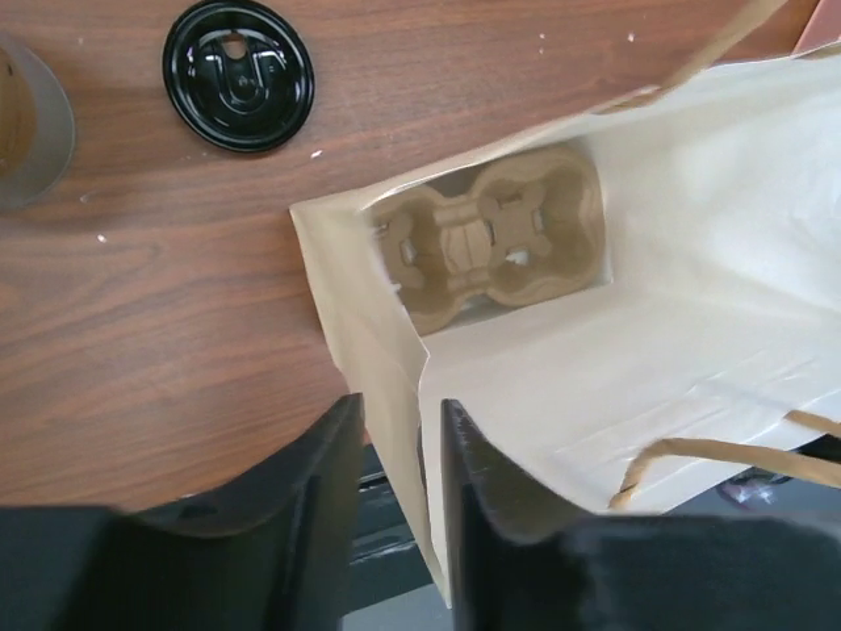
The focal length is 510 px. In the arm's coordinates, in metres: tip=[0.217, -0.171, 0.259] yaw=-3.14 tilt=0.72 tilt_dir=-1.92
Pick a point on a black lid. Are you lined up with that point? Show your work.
Black lid: pixel (246, 97)
Spot straight below the gripper: (317, 297)
Gap right in the picture ~ -0.043 m
Gap up in the picture ~ 0.132 m
Picture right, in the arm's axes = (cos(yaw), sin(yaw)) = (cos(-3.14), sin(-3.14)) = (-1.000, -0.002)
Picture up, in the arm's axes = (-sin(yaw), cos(yaw)) = (0.002, -1.000)
Move = gap right * picture right + gap up * picture up = -0.043 * (-1.000, -0.002) + 0.132 * (0.002, -1.000) = (0.043, -0.132) m
Target = tip + move = (0.217, -0.171) + (0.043, -0.132) = (0.260, -0.303) m
Distance to move = sqrt(0.043**2 + (-0.132)**2) = 0.139 m
Lined up (within 0.02 m)? 0.139 >= 0.02, so no
